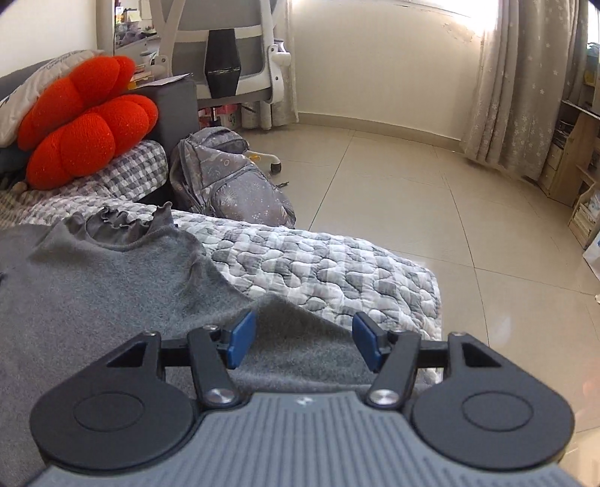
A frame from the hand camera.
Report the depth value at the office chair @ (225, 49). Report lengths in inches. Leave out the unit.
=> 28.9
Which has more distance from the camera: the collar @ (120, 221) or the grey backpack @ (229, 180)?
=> grey backpack
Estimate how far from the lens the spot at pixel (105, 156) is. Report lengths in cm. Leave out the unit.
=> 43.0
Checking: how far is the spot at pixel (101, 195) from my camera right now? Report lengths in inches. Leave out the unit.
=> 18.2
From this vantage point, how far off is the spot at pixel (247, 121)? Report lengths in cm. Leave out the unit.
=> 179.7
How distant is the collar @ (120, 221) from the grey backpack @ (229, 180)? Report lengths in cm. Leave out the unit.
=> 48.3
